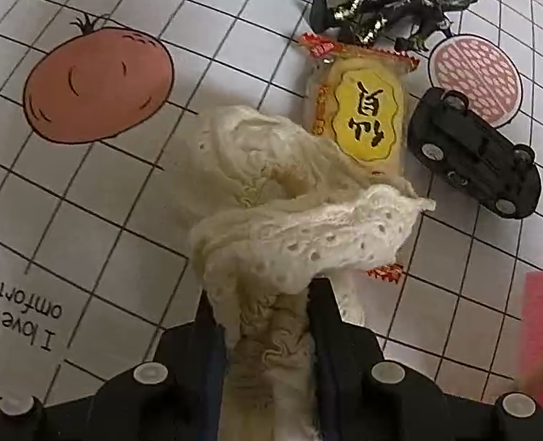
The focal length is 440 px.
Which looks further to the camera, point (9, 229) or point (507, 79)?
point (507, 79)

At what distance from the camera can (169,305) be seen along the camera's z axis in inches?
5.88

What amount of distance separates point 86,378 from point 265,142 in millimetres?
101

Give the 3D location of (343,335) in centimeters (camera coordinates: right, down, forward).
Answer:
(1.5, 2.5, 9.0)

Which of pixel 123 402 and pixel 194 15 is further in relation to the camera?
pixel 194 15

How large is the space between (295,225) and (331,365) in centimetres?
3.7

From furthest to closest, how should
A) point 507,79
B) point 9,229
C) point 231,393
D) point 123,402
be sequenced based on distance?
point 507,79 → point 9,229 → point 231,393 → point 123,402

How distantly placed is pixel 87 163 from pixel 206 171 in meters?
0.065

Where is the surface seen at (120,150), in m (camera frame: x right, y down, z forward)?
(-0.059, -0.027, 0.162)

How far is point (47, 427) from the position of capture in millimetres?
64

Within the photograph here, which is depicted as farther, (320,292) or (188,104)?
(188,104)

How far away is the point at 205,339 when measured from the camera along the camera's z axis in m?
0.088

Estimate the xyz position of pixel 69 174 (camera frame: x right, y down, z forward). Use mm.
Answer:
(-78, -16, 156)

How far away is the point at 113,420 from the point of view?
0.063 meters

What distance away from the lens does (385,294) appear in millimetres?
169

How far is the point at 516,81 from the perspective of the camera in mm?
215

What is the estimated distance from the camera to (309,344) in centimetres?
9.6

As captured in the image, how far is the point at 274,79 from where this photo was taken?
178 millimetres

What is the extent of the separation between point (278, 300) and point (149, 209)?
0.244ft

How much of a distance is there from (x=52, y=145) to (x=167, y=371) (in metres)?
0.120

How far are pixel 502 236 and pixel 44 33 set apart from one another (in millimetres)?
230

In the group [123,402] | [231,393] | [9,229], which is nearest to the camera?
[123,402]

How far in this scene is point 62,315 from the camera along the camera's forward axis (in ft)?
0.463
